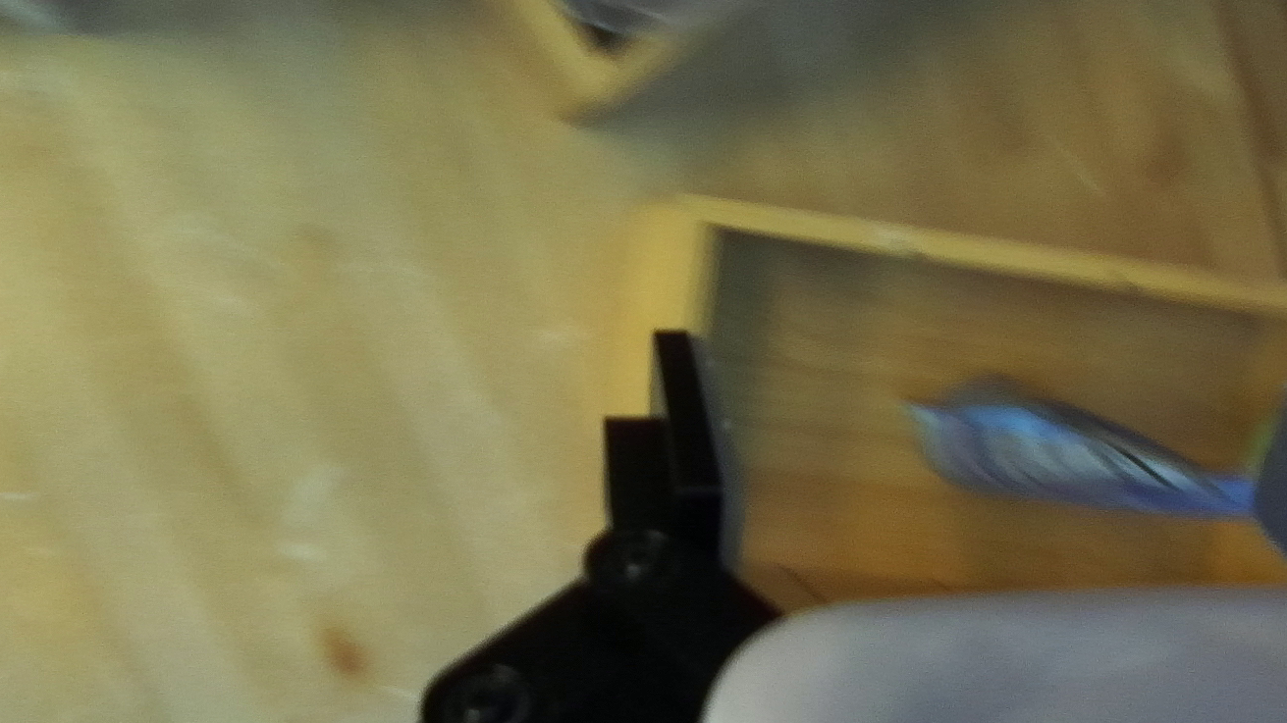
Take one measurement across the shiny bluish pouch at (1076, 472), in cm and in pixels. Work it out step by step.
True size ~ 3.4 cm
Edges: (1068, 504), (1093, 414)
Size in pixels = sqrt((1093 - 1068)**2 + (504 - 414)**2) = 93 px
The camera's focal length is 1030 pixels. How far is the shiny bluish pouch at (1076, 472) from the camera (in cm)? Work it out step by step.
Depth = focal length * true size / size in pixels = 1030 * 3.4 / 93 = 37.7 cm
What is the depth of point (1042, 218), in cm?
38.2
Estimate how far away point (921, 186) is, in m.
0.37
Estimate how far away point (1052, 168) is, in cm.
38.0
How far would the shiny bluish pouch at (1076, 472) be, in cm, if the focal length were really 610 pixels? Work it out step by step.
Depth = focal length * true size / size in pixels = 610 * 3.4 / 93 = 22.3 cm
